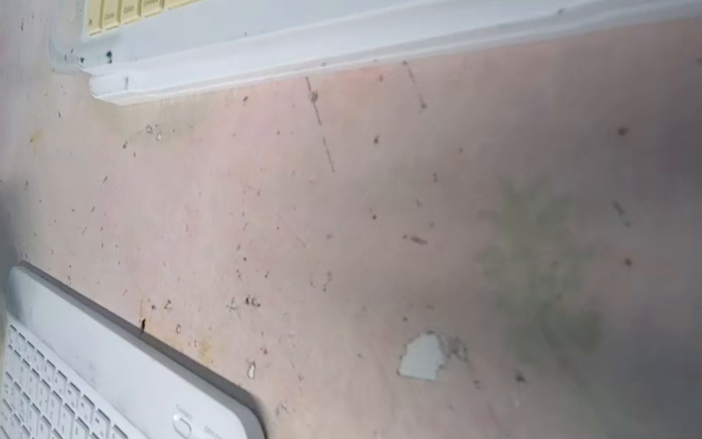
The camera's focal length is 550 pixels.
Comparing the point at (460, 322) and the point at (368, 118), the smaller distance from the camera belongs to the point at (460, 322).
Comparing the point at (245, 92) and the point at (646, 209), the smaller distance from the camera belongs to the point at (646, 209).
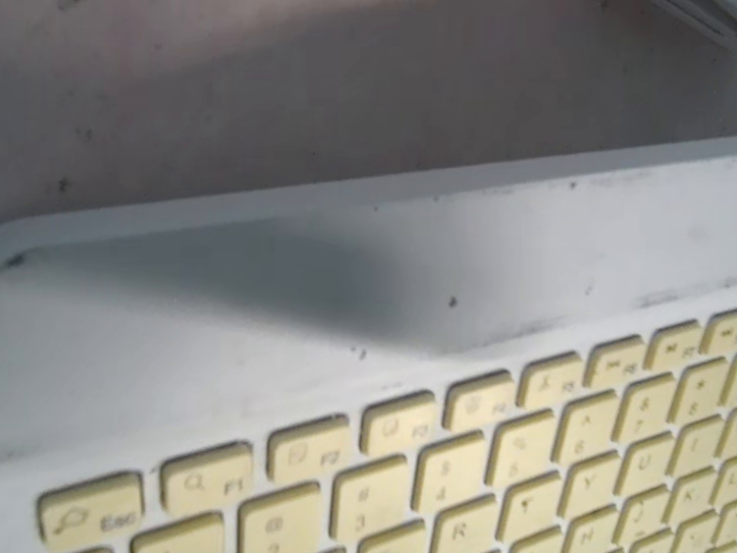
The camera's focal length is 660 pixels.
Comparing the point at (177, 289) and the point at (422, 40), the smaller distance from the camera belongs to the point at (177, 289).
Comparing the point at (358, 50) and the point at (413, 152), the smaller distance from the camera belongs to the point at (358, 50).
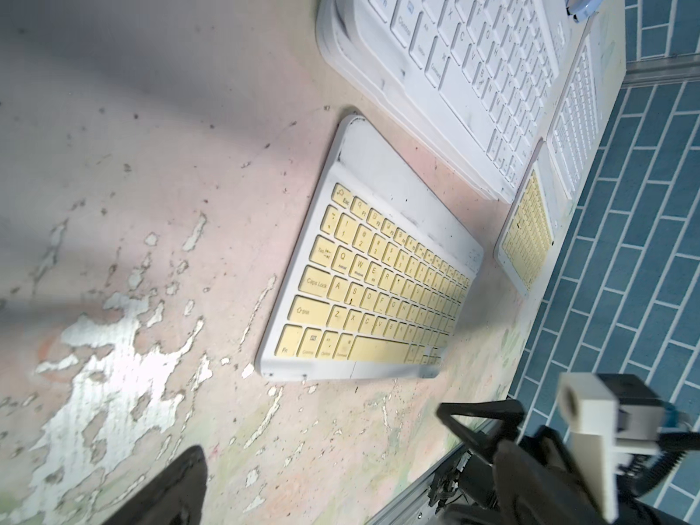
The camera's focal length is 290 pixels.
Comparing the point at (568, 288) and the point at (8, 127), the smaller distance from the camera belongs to the point at (8, 127).
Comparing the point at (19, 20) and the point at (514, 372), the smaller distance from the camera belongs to the point at (19, 20).
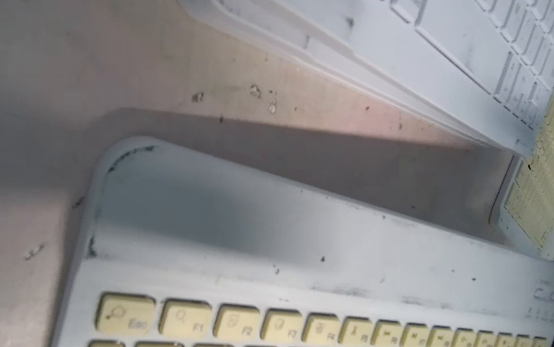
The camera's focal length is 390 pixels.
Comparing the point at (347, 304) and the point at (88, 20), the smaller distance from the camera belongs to the point at (88, 20).
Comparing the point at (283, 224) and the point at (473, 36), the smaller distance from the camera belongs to the point at (283, 224).
